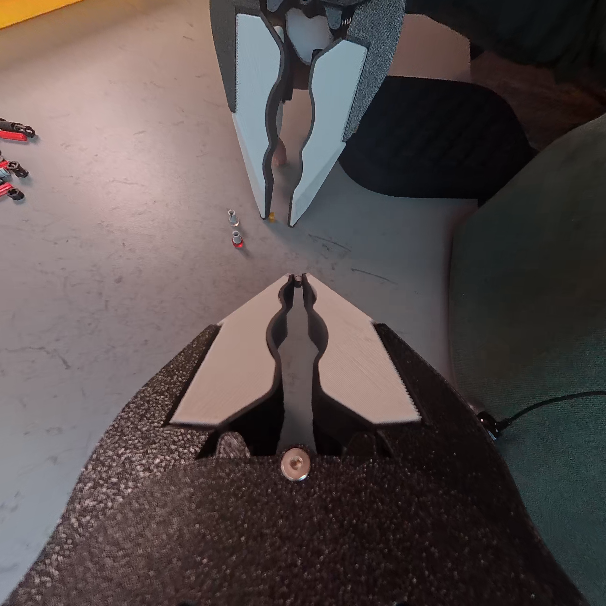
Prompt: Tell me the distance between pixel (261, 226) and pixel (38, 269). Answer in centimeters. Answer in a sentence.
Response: Pixel (38, 269) lies at a distance from pixel (261, 226) of about 14.5 centimeters.

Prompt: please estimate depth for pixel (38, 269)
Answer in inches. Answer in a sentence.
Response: The camera is separated from pixel (38, 269) by 6.4 inches.

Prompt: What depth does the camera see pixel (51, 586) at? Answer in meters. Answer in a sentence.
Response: From where the picture was taken, pixel (51, 586) is about 0.040 meters away.

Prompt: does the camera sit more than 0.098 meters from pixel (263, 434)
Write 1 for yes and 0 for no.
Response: 1

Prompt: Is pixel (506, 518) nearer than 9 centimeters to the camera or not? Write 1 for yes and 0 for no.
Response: 1

